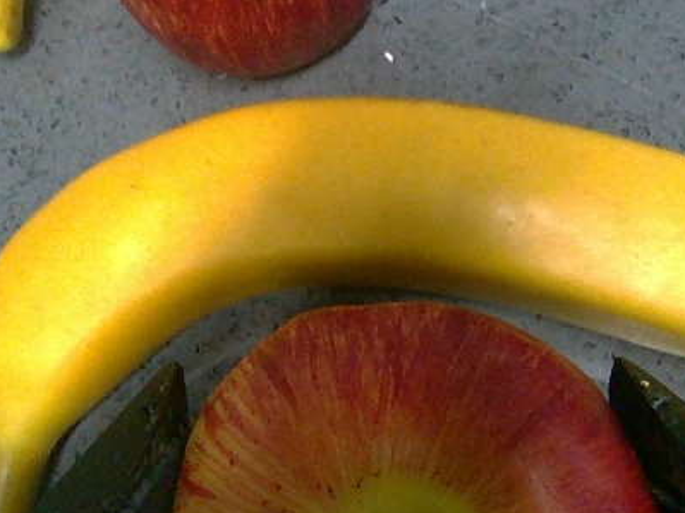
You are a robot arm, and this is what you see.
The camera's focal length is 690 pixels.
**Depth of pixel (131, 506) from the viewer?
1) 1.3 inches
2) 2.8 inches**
2) 2.8 inches

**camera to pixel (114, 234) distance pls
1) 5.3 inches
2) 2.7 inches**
1) 5.3 inches

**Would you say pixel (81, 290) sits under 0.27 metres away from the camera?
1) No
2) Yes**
2) Yes

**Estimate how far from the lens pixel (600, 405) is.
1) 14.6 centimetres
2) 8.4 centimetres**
2) 8.4 centimetres

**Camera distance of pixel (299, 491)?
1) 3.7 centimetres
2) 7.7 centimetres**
2) 7.7 centimetres

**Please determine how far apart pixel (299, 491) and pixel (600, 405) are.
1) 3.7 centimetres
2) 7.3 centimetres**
1) 3.7 centimetres

